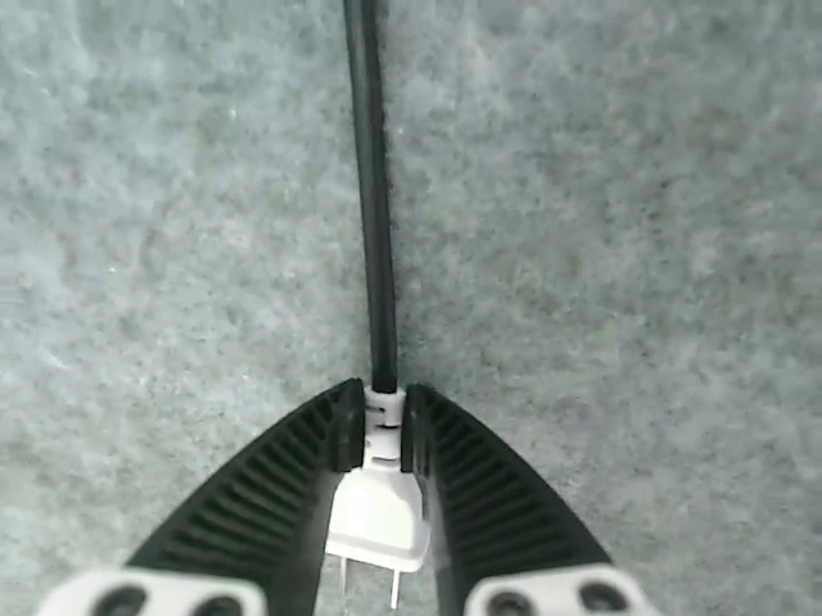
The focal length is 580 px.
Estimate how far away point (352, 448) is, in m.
0.11
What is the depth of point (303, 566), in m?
0.09
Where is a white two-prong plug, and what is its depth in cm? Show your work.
Position in the image: (378, 526)
Edges: (374, 564), (404, 390)
Span in the image = √((404 − 374)² + (564 − 390)²) = 177 px
Real span ≈ 4.1 cm
Distance from the camera = focal length × real span ÷ span in the image = 580 × 4.1 ÷ 177 = 13.4 cm
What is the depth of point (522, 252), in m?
0.12
